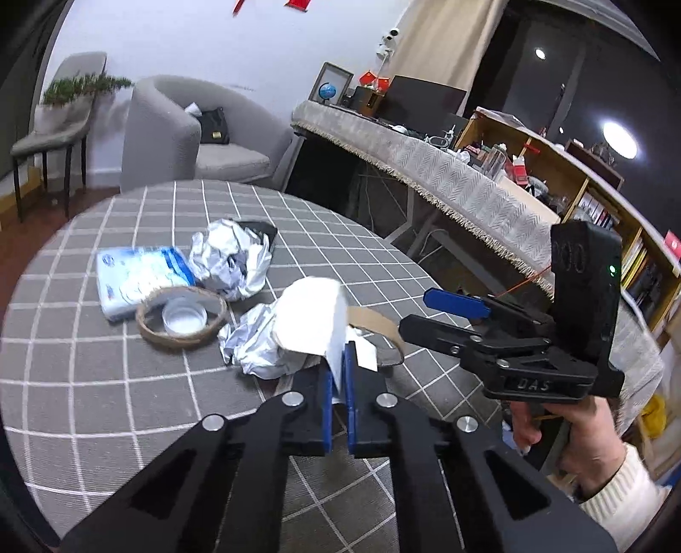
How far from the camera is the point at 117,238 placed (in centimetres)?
17.5

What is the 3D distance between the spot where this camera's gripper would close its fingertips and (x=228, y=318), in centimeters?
9.1

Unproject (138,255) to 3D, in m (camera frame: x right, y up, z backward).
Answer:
(-0.153, 0.021, -0.157)

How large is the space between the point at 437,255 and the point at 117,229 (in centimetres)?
118.2

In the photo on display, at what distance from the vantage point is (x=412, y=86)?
4.110 feet

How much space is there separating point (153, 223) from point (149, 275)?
0.342ft

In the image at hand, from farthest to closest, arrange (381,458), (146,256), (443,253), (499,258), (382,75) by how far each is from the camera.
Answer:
(382,75) → (443,253) → (499,258) → (146,256) → (381,458)

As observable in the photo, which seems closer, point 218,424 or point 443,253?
point 218,424

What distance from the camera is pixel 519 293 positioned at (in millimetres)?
798

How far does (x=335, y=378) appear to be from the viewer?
97 millimetres

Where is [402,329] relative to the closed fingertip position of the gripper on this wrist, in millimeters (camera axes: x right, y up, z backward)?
(39, 6, -25)

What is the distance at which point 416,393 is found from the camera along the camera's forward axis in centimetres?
18.8

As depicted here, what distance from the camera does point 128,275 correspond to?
0.448 feet

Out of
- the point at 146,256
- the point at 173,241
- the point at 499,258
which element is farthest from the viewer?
the point at 499,258

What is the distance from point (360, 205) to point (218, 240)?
1629 millimetres

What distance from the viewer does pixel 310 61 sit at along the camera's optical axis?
3.892 ft

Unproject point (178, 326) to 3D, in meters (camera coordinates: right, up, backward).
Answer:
(-0.103, -0.029, -0.145)

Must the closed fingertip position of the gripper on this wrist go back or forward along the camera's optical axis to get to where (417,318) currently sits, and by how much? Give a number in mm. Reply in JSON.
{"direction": "forward", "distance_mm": 20}

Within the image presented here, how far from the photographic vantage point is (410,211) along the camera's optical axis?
1.182 m

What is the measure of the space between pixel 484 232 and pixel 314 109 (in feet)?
3.982

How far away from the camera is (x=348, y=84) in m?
1.409

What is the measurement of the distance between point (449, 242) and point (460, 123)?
0.580m

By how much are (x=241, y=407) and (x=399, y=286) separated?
0.233 meters

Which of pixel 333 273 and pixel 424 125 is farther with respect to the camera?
pixel 424 125

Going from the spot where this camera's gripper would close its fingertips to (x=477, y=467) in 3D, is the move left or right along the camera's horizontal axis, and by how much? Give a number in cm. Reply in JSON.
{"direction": "right", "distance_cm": 3.6}

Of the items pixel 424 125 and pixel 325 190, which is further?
pixel 325 190

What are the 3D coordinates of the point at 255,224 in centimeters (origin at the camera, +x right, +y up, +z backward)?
(-8.2, 5.7, -24.4)
